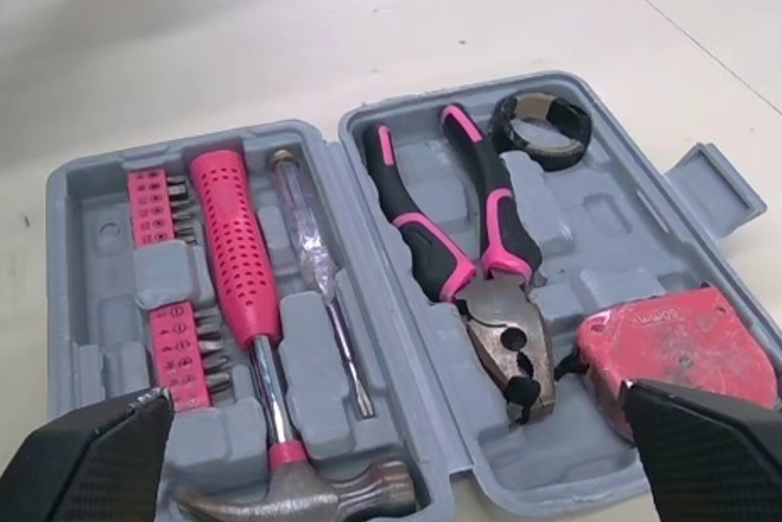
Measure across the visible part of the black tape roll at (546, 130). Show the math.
Actual size ≈ 4.3 cm
Edges: (496, 110), (586, 147)
Size in the image = √((586 - 496)² + (147 - 110)²) = 97 px
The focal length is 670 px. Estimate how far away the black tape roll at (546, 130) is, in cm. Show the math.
Depth = focal length × actual size / size in the image = 670 × 4.3 / 97 = 29.7 cm
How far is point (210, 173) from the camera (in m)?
0.288
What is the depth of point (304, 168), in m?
0.296
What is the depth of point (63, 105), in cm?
35.2
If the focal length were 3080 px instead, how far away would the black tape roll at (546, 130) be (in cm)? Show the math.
Depth = focal length × actual size / size in the image = 3080 × 4.3 / 97 = 136.5 cm
